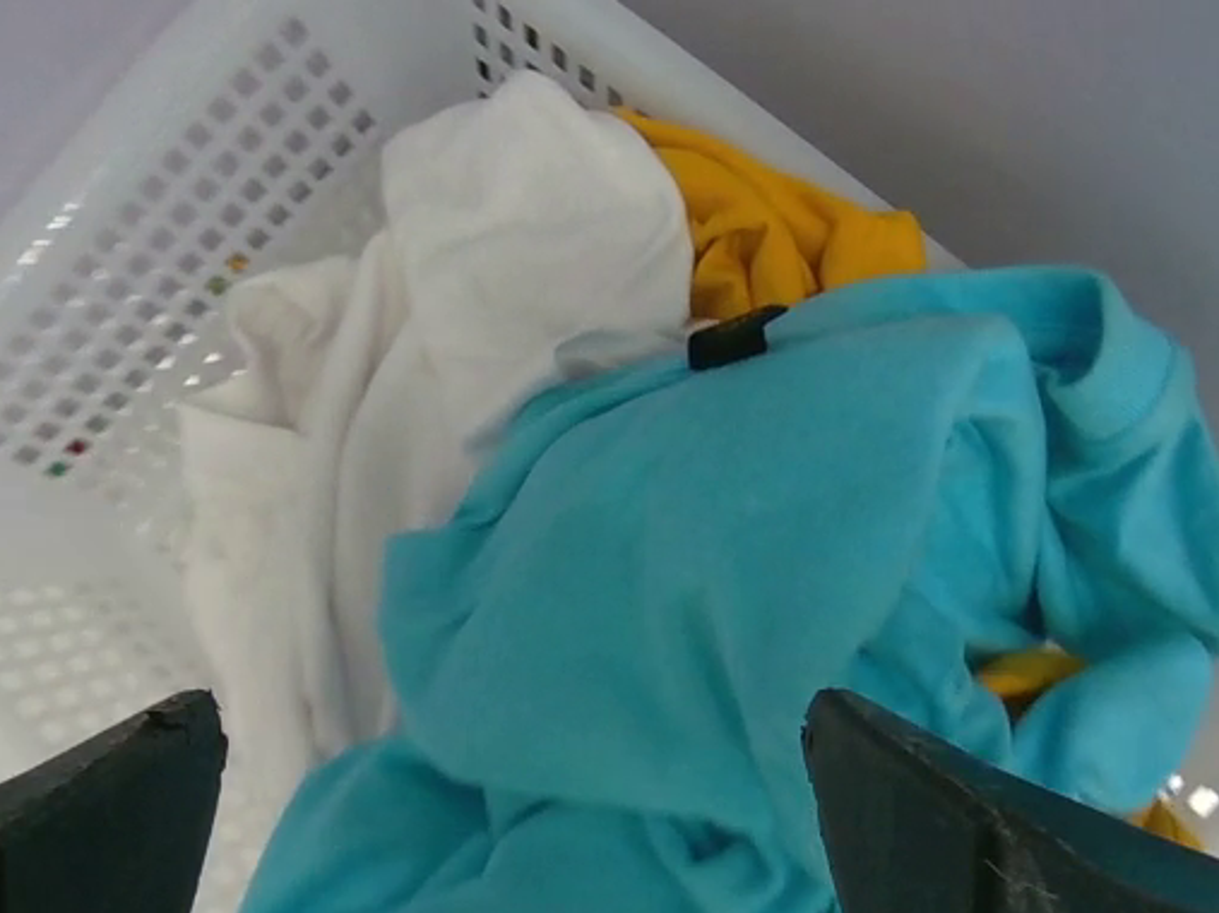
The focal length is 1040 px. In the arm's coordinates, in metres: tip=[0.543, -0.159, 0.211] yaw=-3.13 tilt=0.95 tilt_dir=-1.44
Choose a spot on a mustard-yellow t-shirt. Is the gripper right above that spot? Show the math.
Mustard-yellow t-shirt: at (772, 229)
Going straight down, the gripper lands at: (567, 697)
Offset right in the image ≈ 0.045 m
Offset up in the image ≈ 0.104 m
Image right, in the arm's axes = (cos(yaw), sin(yaw)) = (cos(-3.13), sin(-3.13)) = (-1.000, -0.012)
Image up, in the arm's axes = (-sin(yaw), cos(yaw)) = (0.012, -1.000)
Move = offset right · image right + offset up · image up = 0.045 · (-1.000, -0.012) + 0.104 · (0.012, -1.000) = (-0.044, -0.105) m
New position = tip + move = (0.543, -0.159) + (-0.044, -0.105) = (0.499, -0.264) m
Length of the move = √((-0.044)² + (-0.105)²) = 0.114 m
Lined up (within 0.02 m)? 0.114 ≥ 0.02, so no
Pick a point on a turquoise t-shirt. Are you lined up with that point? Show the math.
Turquoise t-shirt: at (741, 724)
Going straight down, the gripper lands at: (567, 697)
Offset right in the image ≈ 0.036 m
Offset up in the image ≈ -0.005 m
Image right, in the arm's axes = (cos(yaw), sin(yaw)) = (cos(-3.13), sin(-3.13)) = (-1.000, -0.012)
Image up, in the arm's axes = (-sin(yaw), cos(yaw)) = (0.012, -1.000)
Move = offset right · image right + offset up · image up = 0.036 · (-1.000, -0.012) + (-0.005) · (0.012, -1.000) = (-0.036, 0.005) m
New position = tip + move = (0.543, -0.159) + (-0.036, 0.005) = (0.507, -0.154) m
Length of the move = √((-0.036)² + 0.005²) = 0.036 m
Lined up (within 0.02 m)? 0.036 ≥ 0.02, so no
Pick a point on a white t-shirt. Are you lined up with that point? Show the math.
White t-shirt: at (450, 315)
Going straight down, the gripper lands at: (567, 697)
Offset right in the image ≈ -0.038 m
Offset up in the image ≈ 0.101 m
Image right, in the arm's axes = (cos(yaw), sin(yaw)) = (cos(-3.13), sin(-3.13)) = (-1.000, -0.012)
Image up, in the arm's axes = (-sin(yaw), cos(yaw)) = (0.012, -1.000)
Move = offset right · image right + offset up · image up = -0.038 · (-1.000, -0.012) + 0.101 · (0.012, -1.000) = (0.039, -0.101) m
New position = tip + move = (0.543, -0.159) + (0.039, -0.101) = (0.582, -0.260) m
Length of the move = √(0.039² + (-0.101)²) = 0.108 m
Lined up (within 0.02 m)? 0.108 ≥ 0.02, so no
